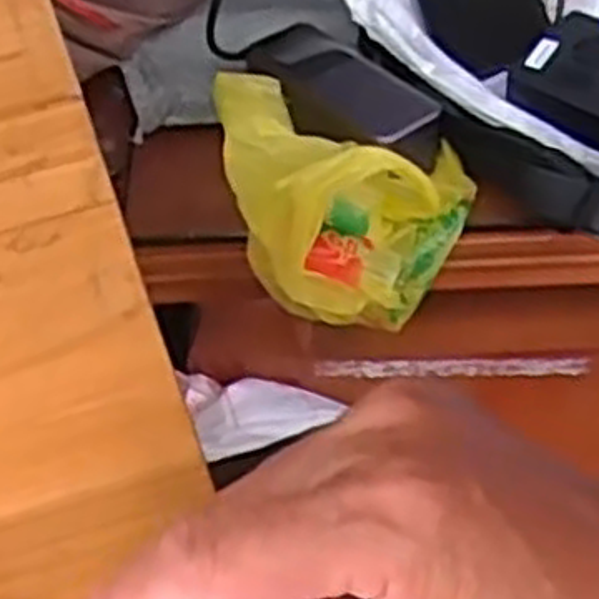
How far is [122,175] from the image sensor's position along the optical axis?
2.440 ft

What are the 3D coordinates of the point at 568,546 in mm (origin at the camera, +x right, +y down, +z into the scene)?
(55, 51, 232)

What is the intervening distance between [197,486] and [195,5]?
54.6 centimetres

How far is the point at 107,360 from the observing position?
1.191 feet

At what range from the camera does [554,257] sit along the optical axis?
0.710 m

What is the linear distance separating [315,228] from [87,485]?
0.293m

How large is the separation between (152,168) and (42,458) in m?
0.440

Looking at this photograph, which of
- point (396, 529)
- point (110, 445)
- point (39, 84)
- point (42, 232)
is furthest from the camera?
point (39, 84)

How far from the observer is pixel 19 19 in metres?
0.484

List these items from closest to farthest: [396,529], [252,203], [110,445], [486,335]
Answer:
[396,529] < [110,445] < [252,203] < [486,335]

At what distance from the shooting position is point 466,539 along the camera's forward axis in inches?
8.59

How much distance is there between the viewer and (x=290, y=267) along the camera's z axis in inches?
23.94

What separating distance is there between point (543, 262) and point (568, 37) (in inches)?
5.43

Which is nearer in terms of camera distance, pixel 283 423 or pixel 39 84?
pixel 39 84

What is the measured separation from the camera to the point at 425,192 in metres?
0.622

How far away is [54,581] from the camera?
316mm

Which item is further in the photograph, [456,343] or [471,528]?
[456,343]

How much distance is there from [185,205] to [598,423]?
354 millimetres

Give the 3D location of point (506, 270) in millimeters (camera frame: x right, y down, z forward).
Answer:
(132, -18, 726)

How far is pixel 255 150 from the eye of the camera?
0.617m

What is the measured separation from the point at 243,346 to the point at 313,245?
0.661ft

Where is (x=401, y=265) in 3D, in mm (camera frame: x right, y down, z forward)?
(59, -19, 656)

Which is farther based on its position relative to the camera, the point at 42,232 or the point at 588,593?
the point at 42,232
